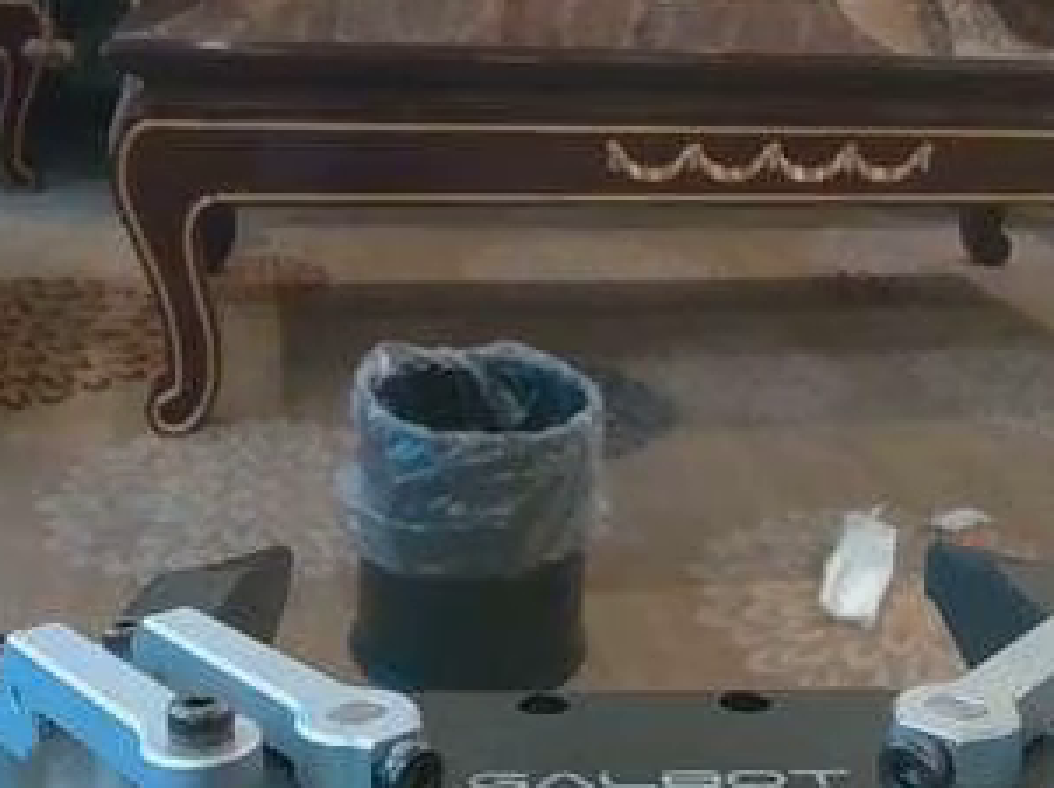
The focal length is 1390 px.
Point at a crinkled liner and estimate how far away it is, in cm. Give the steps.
Position in the image: (470, 481)
Endpoints: (355, 460), (600, 460)
Span in pixels = 600 - 355 = 245 px
Real span: about 21.7 cm
Distance = focal length * real span / span in pixels = 1390 * 21.7 / 245 = 123.1 cm
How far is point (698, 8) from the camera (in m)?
2.35
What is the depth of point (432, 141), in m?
1.75
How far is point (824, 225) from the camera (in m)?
2.94
